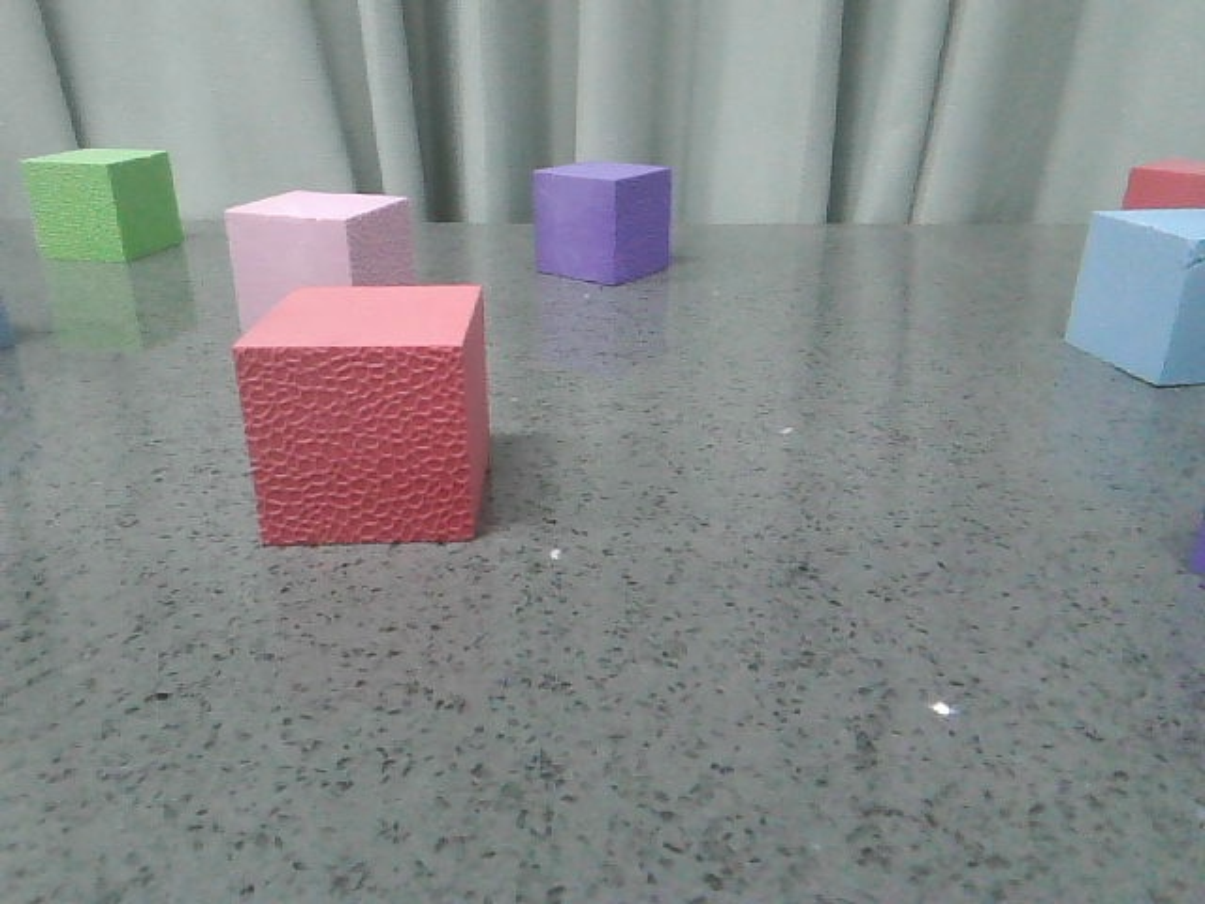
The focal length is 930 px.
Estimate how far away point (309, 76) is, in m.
0.665
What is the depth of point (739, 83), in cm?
68.1
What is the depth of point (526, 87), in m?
0.713
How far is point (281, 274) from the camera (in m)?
0.420
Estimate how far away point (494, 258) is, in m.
0.728
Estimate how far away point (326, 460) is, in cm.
25.5
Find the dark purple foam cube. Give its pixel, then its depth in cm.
(609, 225), 51.8 cm
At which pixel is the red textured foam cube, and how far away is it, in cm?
(368, 407), 25.0 cm
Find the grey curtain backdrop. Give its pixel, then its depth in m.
(757, 112), 0.676 m
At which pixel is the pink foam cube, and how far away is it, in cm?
(305, 240), 41.0 cm
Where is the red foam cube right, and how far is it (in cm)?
(1147, 187), 54.5 cm
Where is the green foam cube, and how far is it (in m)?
(87, 206), 0.561 m
